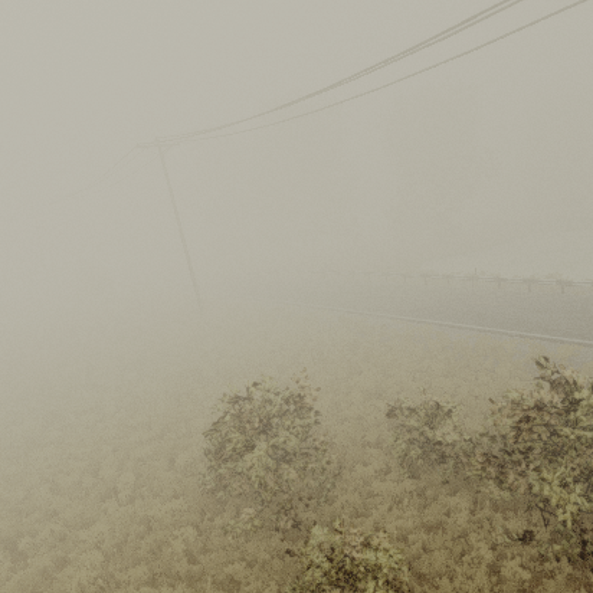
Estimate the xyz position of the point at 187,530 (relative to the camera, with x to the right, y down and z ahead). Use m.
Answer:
(-2.39, 5.25, 10.05)

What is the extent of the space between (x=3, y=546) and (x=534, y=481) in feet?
40.0

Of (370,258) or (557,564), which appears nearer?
(557,564)

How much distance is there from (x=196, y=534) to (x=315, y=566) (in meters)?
4.31

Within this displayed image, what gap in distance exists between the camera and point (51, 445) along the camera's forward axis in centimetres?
1679

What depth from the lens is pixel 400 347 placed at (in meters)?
20.8

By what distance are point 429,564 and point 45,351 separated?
2970 cm

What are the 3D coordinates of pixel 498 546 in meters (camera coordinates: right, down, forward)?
(3.95, 4.87, 8.05)

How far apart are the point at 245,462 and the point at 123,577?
3.25 meters

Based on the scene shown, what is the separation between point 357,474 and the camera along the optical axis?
11260mm

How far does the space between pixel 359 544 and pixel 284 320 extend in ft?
77.1

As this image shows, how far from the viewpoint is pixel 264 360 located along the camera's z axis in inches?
885

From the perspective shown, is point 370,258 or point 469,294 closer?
point 469,294

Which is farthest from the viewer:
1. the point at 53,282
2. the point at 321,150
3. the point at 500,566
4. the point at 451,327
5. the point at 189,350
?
the point at 53,282

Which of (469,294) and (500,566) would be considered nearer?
(500,566)

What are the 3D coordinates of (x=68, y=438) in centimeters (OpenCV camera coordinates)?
(-779, 501, 1648)

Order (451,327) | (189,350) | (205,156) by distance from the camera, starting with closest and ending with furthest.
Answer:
1. (451,327)
2. (189,350)
3. (205,156)
